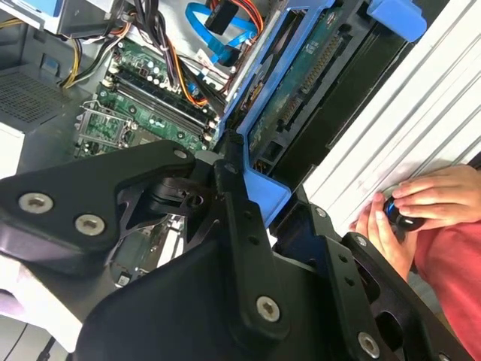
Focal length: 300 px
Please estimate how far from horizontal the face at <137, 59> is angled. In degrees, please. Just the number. 6
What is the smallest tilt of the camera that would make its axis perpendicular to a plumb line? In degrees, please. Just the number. 60
